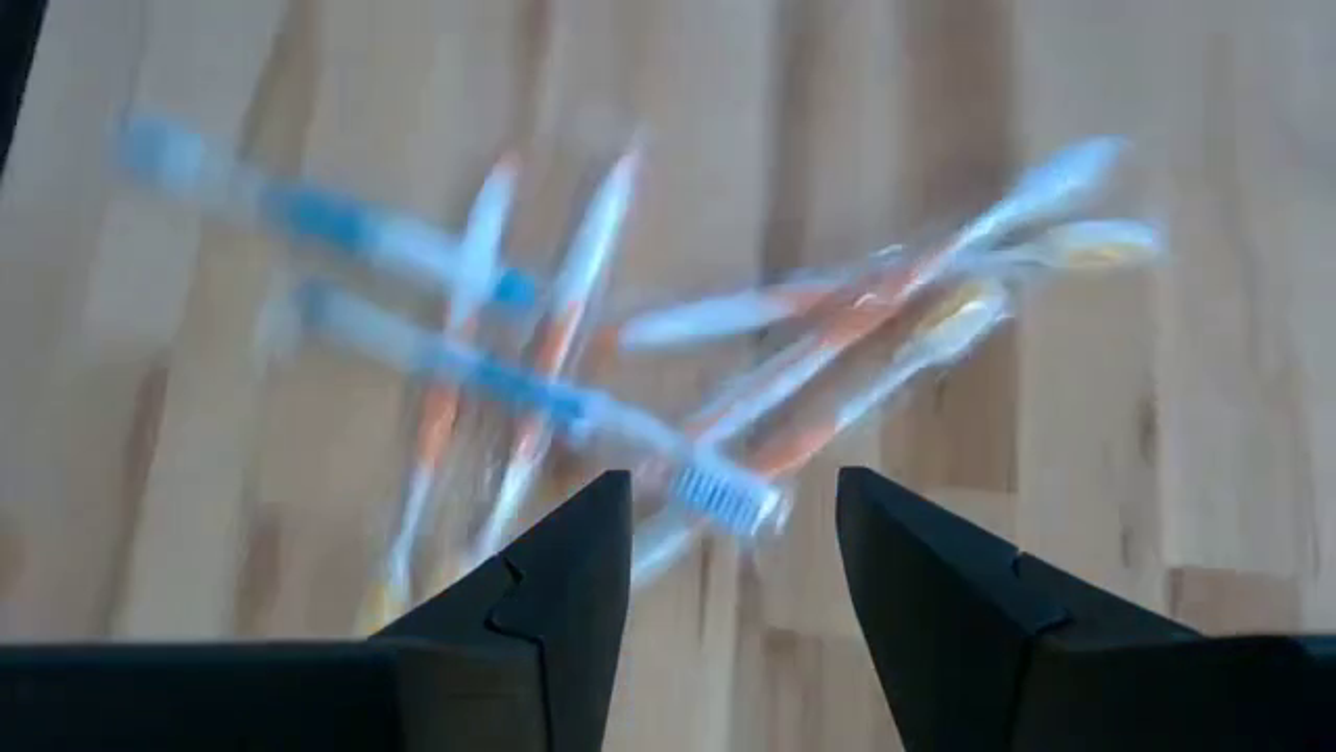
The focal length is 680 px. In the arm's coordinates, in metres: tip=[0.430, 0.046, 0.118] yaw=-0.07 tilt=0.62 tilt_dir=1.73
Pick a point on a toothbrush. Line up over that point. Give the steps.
Toothbrush: at (174, 159)
Where the gripper would land: (765, 514)
Gap right in the picture ≈ -0.233 m
Gap up in the picture ≈ 0.139 m
Picture right, in the arm's axes = (cos(yaw), sin(yaw)) = (cos(-0.07), sin(-0.07)) = (0.998, -0.070)
Picture up, in the arm's axes = (-sin(yaw), cos(yaw)) = (0.070, 0.998)
Move = gap right · picture right + gap up · picture up = -0.233 · (0.998, -0.070) + 0.139 · (0.070, 0.998) = (-0.223, 0.155) m
Target = tip + move = (0.430, 0.046) + (-0.223, 0.155) = (0.207, 0.201) m
Length of the move = √((-0.223)² + 0.155²) = 0.272 m
Lined up before moving (within 0.02 m)? 0.272 ≥ 0.02, so no
